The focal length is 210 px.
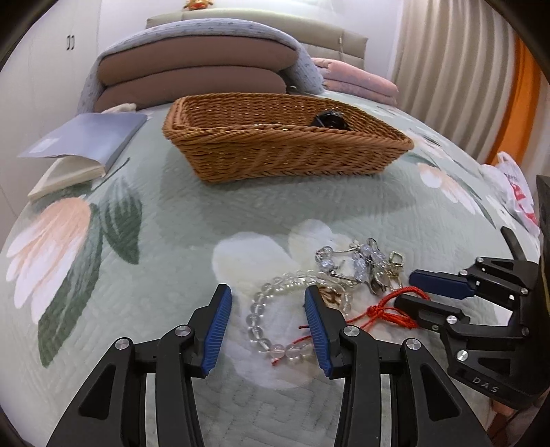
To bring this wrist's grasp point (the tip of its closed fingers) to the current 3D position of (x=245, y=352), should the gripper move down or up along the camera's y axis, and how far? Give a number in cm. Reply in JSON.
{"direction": "down", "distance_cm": 2.8}

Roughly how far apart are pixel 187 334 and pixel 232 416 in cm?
5.2

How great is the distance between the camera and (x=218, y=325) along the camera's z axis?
0.089 m

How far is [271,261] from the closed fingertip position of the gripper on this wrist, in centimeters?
2.2

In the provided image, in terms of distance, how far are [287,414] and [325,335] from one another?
0.171ft

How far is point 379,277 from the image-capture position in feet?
0.460

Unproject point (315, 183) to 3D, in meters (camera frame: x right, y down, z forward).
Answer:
(0.048, -0.055, 0.216)

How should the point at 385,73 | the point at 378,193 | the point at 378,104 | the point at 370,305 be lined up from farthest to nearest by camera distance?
1. the point at 385,73
2. the point at 378,104
3. the point at 378,193
4. the point at 370,305

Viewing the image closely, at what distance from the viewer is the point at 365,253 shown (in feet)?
0.518

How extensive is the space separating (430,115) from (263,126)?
6.883 ft

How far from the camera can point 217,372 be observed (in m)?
0.092

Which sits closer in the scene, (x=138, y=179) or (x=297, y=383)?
(x=297, y=383)

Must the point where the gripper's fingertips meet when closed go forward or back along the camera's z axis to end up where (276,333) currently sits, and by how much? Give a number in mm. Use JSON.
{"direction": "back", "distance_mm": 20}

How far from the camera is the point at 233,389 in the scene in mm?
86

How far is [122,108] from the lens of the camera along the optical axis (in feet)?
1.116

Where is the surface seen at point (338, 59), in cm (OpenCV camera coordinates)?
(59.5, -154.0, 131.3)

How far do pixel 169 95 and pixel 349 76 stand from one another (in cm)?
110.8

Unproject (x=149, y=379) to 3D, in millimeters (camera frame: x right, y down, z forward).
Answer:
(-66, 78, 82)

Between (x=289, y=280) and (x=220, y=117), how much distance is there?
259 mm

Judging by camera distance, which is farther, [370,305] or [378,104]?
[378,104]

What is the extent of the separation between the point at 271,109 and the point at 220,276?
0.893 feet

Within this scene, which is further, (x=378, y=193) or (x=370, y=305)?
(x=378, y=193)

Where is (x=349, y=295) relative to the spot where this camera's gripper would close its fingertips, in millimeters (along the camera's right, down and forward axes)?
(53, 5, 1)

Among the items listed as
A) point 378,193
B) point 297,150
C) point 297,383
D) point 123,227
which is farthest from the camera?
point 378,193

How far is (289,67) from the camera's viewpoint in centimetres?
57.3

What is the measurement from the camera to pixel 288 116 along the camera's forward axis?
30.2cm

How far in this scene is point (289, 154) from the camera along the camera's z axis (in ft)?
0.619
